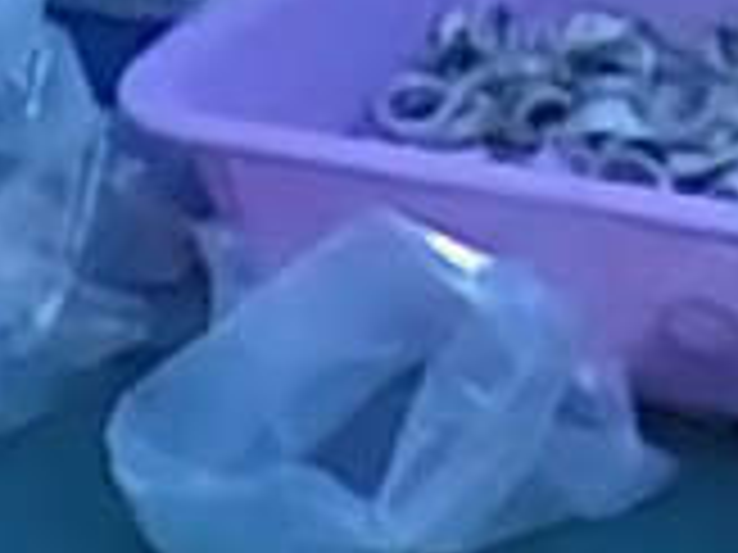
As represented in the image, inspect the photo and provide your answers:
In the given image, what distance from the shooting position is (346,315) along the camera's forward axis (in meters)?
0.630

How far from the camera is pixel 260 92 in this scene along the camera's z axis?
72.6 cm

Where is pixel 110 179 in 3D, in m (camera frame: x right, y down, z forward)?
(-0.074, -0.028, 0.745)

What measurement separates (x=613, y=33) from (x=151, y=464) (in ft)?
0.656

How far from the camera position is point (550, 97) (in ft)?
2.457

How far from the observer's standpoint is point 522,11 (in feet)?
2.423

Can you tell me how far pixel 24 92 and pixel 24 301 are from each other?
61 millimetres

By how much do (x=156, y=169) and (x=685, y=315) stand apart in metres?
0.170

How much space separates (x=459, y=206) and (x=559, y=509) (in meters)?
0.078

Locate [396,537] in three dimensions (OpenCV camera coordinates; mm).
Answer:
(6, 61, 605)

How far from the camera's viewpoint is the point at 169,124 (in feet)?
2.228

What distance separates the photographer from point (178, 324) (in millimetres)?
734

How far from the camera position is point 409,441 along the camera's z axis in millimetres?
602

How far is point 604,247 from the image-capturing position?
2.018 ft

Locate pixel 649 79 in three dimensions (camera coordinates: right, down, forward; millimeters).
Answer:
(83, -58, 758)

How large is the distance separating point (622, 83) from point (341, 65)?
8.2cm

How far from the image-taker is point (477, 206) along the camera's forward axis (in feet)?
2.001

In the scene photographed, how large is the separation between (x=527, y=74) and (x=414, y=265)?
5.84 inches
